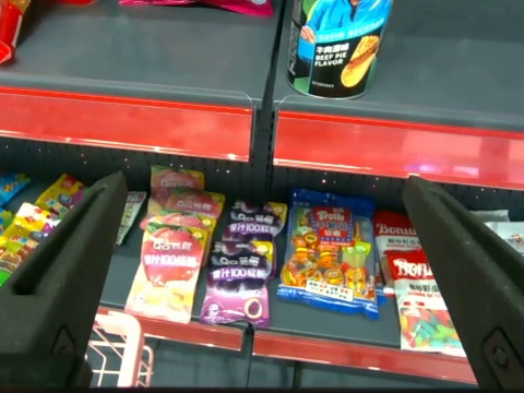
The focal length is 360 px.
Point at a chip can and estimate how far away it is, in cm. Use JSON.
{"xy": [336, 28], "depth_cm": 22.5}
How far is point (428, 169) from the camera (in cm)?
25.2
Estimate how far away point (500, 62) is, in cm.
29.2
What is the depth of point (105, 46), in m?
0.319
